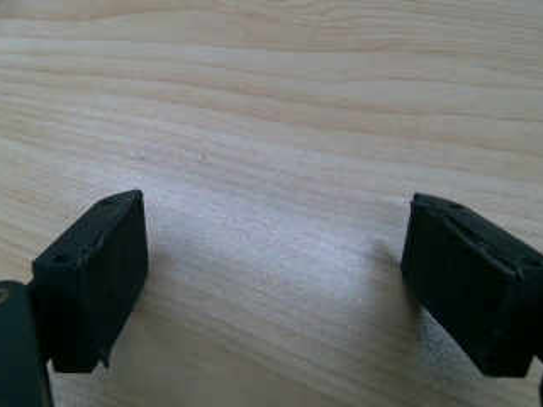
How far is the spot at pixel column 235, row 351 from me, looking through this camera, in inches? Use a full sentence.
Seen from the camera, the spot at pixel column 235, row 351 lies at a depth of 3.7 inches.

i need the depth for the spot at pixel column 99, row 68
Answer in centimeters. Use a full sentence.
From the viewpoint of this photo, the spot at pixel column 99, row 68 is 13.6 centimeters away.

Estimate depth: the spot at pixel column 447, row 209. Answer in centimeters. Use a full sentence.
The spot at pixel column 447, row 209 lies at roughly 8.3 centimeters from the camera.

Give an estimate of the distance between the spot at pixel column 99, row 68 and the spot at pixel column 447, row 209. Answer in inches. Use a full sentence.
In the real scene, the spot at pixel column 99, row 68 and the spot at pixel column 447, row 209 are separated by 5.1 inches, point to point.

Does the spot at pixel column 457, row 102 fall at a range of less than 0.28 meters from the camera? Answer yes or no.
Yes.

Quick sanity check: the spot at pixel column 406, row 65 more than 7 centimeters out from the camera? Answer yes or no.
Yes.

